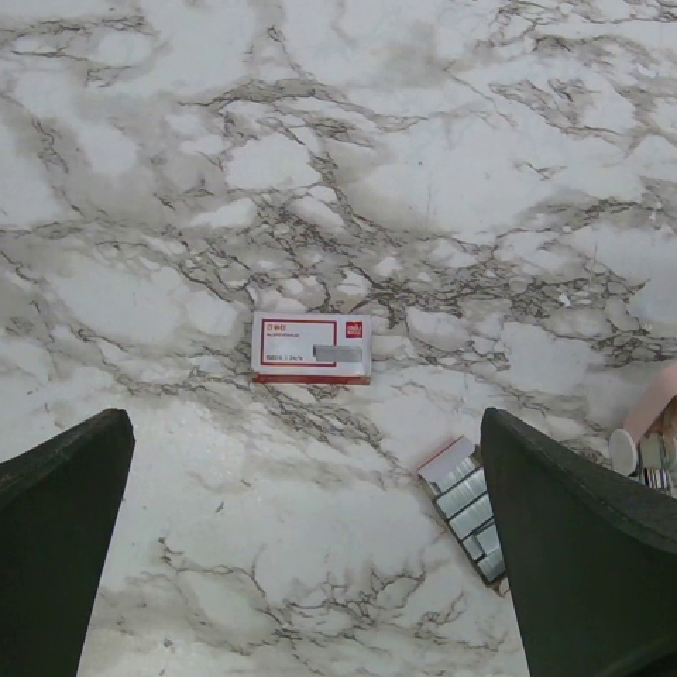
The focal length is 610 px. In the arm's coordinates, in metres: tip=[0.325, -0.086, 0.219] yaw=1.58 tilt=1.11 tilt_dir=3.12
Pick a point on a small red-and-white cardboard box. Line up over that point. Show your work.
Small red-and-white cardboard box: pixel (309, 349)
Going straight down, the gripper lands at: (291, 465)
Offset right in the image ≈ 0.009 m
Offset up in the image ≈ 0.064 m
Image right, in the arm's axes = (cos(yaw), sin(yaw)) = (cos(1.58), sin(1.58)) = (-0.009, 1.000)
Image up, in the arm's axes = (-sin(yaw), cos(yaw)) = (-1.000, -0.009)
Move = offset right * image right + offset up * image up = 0.009 * (-0.009, 1.000) + 0.064 * (-1.000, -0.009) = (-0.064, 0.008) m
Goal = tip + move = (0.325, -0.086) + (-0.064, 0.008) = (0.261, -0.078) m
Length of the move = sqrt((-0.064)^2 + 0.008^2) = 0.064 m
Already lined up (within 0.02 m)? 0.064 >= 0.02, so no
